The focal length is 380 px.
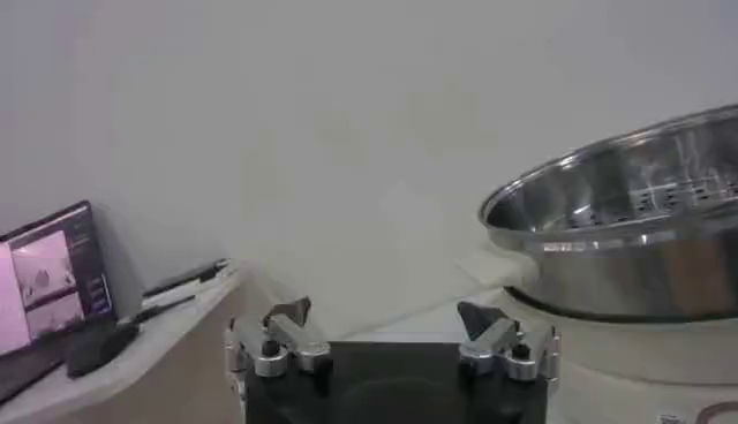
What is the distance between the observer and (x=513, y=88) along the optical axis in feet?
2.068

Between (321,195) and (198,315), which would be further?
(321,195)

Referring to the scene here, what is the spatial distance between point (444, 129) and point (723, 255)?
47.8 cm

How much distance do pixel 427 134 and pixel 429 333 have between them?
0.346 meters

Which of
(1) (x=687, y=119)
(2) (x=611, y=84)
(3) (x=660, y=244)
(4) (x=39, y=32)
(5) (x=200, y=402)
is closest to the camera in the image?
(3) (x=660, y=244)

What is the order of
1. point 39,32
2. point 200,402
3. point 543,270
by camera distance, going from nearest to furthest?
point 543,270 → point 39,32 → point 200,402

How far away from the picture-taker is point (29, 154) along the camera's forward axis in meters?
0.756

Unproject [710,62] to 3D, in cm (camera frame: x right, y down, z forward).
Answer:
(52.9, -23.0, 58.2)

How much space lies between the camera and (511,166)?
66.2cm

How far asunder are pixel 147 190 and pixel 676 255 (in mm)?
815

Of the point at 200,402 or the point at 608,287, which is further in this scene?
the point at 200,402

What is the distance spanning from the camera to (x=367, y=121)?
0.674 metres

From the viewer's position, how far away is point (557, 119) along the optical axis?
0.632m

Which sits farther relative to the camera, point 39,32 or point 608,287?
point 39,32

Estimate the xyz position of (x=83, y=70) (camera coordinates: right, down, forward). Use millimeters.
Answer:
(-532, -267, 710)

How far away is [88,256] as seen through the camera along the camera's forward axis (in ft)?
2.422

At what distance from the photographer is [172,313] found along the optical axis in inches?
24.26

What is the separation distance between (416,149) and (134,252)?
0.611 metres

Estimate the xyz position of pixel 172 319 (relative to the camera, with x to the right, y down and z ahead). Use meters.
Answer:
(-0.297, 0.164, 0.578)

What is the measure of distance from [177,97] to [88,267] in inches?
14.81

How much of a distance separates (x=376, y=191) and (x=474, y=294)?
268 mm

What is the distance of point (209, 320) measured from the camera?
785 millimetres

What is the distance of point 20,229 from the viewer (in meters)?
0.771
